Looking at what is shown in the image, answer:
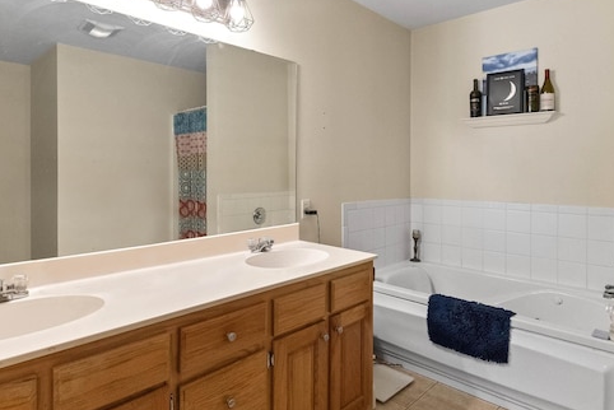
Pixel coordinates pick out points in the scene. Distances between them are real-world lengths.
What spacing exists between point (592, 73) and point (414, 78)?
4.05 feet

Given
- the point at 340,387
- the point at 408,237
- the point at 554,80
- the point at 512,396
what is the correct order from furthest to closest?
1. the point at 408,237
2. the point at 554,80
3. the point at 512,396
4. the point at 340,387

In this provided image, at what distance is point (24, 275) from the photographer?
1293 mm

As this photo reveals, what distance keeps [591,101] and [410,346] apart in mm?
1917

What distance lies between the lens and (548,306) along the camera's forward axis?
2610 mm

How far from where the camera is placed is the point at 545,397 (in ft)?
6.23

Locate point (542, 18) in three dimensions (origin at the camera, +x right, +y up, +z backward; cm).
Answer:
(157, 125, -267)

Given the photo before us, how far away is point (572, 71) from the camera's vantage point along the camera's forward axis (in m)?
2.56

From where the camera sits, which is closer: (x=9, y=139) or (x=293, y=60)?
(x=9, y=139)

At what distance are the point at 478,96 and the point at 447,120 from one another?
29cm

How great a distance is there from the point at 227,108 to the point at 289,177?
555mm

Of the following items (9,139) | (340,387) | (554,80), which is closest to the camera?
(9,139)

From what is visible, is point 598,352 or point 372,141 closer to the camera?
point 598,352

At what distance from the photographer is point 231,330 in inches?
50.4

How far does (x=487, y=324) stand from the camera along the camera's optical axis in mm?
2093

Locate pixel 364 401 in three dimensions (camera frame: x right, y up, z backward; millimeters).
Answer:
(281, -958, -1889)

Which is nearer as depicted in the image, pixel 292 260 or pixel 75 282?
pixel 75 282

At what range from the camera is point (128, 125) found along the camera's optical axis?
1644 mm

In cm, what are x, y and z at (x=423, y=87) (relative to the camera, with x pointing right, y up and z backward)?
(96, 97, -327)

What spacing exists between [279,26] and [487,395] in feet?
7.77

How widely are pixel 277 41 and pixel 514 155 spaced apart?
1.85m

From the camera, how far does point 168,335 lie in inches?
44.2

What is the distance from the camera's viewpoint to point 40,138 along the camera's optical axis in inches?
55.6
